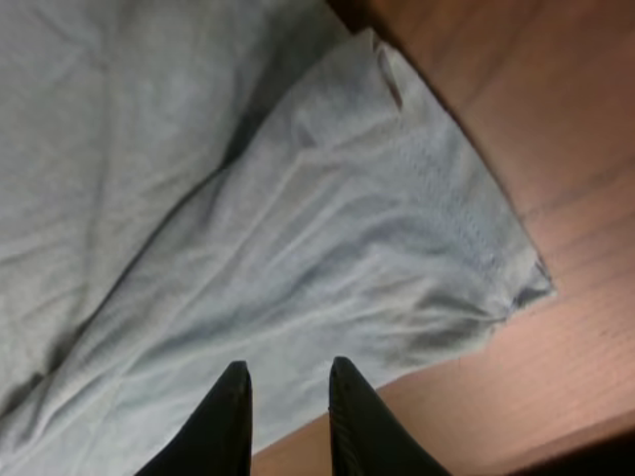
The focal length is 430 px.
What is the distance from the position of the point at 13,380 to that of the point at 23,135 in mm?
159

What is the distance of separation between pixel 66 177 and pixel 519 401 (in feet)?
0.803

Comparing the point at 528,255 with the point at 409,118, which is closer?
the point at 409,118

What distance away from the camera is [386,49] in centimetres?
13.3

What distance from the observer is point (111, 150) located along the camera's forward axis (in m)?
0.157

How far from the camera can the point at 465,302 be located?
19.6cm

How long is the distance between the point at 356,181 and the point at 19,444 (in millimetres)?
286

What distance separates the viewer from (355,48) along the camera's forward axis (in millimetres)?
132

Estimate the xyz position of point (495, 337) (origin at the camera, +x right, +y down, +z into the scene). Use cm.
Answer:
(8.4, 4.7, 20.9)

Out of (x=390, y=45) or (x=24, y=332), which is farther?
(x=24, y=332)

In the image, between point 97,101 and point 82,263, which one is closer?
point 97,101

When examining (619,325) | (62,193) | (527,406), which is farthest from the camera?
(527,406)

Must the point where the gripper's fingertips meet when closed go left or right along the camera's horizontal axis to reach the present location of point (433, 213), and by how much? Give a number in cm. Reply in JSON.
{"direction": "right", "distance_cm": 5.2}

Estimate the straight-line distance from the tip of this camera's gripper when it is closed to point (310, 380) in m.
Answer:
0.139

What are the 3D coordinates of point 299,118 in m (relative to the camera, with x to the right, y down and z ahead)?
(-0.006, -0.042, 0.150)

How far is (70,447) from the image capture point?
27.2 centimetres

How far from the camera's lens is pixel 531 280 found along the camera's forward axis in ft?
0.622

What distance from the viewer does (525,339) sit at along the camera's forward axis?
0.686 feet

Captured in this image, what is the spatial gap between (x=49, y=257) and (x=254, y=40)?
0.437ft

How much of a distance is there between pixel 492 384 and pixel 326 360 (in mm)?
87

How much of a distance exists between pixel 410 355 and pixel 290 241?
8.8 centimetres

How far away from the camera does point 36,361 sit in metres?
0.225

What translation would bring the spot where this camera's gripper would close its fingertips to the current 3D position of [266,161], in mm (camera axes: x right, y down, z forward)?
(-12, -63, 64)

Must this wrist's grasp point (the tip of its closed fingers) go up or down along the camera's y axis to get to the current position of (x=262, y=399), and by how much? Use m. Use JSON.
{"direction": "down", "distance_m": 0.056}

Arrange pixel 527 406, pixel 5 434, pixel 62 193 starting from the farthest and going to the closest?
1. pixel 5 434
2. pixel 527 406
3. pixel 62 193

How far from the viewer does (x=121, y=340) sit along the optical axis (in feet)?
0.701

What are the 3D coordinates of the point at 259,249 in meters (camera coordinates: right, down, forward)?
(-0.025, 0.005, 0.181)
